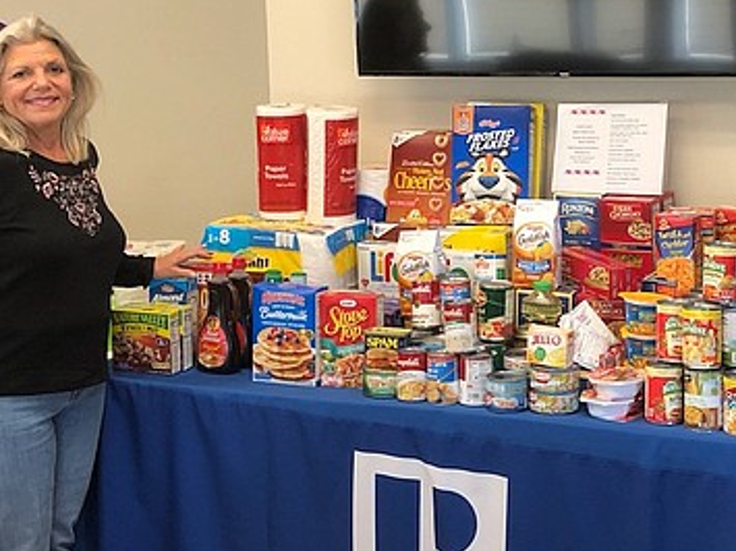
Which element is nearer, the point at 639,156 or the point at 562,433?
the point at 562,433

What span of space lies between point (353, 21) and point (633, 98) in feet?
2.60

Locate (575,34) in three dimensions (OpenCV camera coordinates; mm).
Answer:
(506, -592, 3240)

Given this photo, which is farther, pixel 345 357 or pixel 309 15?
pixel 309 15

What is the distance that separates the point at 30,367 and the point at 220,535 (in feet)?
1.73

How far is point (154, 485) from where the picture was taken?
9.59 ft

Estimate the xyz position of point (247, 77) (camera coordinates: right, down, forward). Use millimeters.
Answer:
(-406, -675, 4618)

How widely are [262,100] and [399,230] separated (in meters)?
1.63

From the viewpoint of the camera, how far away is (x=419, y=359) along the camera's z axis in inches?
103

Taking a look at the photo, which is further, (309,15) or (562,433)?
(309,15)

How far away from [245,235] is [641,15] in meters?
1.07

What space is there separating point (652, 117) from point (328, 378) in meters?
1.06

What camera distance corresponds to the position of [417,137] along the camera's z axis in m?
3.35

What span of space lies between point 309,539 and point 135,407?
1.54 ft

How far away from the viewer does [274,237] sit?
3.00m

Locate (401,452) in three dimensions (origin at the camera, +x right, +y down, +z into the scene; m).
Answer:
(0.07, 0.34, 2.61)

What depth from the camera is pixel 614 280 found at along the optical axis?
2.70 m

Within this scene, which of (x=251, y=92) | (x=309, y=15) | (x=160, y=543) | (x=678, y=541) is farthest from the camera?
(x=251, y=92)

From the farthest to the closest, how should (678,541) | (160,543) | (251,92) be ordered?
(251,92) → (160,543) → (678,541)

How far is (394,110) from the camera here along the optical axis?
142 inches

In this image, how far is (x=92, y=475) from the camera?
2945 mm

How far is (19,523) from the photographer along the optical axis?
2756mm

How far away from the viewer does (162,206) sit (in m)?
4.92
